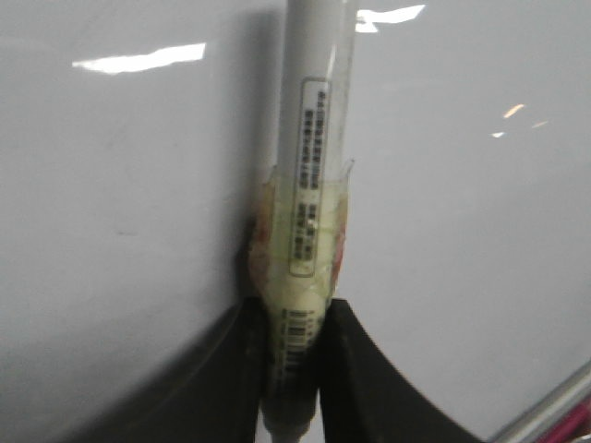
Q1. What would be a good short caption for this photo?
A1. Gripper holding a pen-like stick

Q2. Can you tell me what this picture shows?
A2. A pale, pen-like stick with a printed label is held upright by yellowish, translucent gripper tips with dark parts below, in front of a smooth grey surface.

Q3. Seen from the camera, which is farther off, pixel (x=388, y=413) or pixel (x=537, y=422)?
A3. pixel (x=537, y=422)

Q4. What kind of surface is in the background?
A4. It is a smooth, glossy, pale grey surface with bright reflections.

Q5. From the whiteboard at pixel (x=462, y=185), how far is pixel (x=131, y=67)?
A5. around 10.6cm

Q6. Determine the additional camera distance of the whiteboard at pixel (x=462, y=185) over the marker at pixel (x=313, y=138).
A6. around 5.9cm

